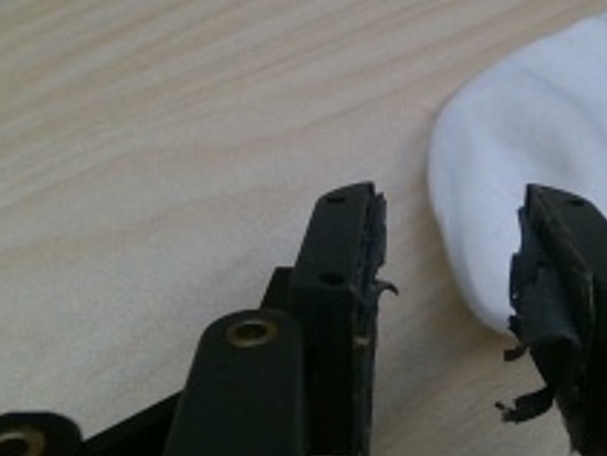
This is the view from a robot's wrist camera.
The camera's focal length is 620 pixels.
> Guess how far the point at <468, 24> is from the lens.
~16.3cm.
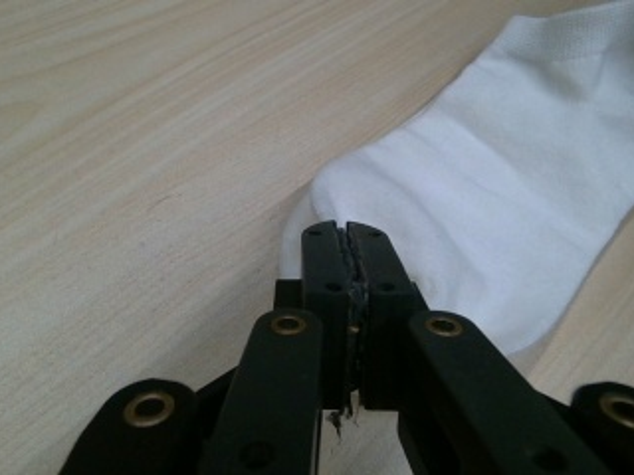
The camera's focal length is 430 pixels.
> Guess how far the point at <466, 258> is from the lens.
~13.0cm.
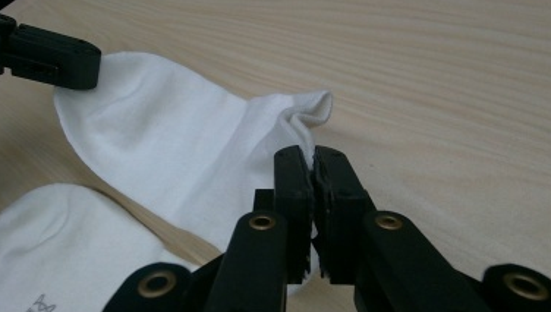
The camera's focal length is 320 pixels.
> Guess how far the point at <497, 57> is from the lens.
~18.8cm.
